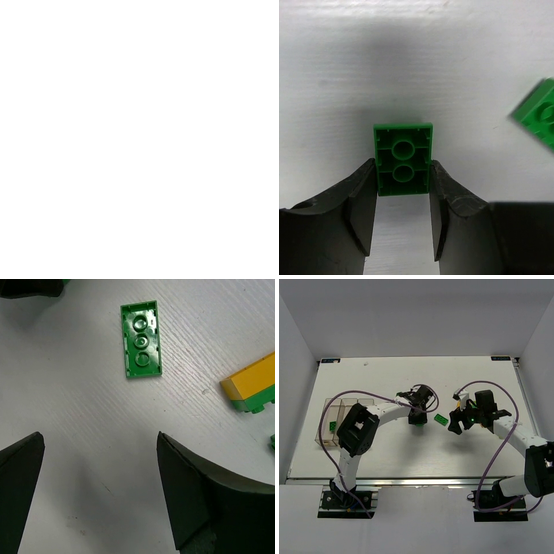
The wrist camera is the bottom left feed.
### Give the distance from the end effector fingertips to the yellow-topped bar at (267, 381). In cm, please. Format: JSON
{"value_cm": 13.1}

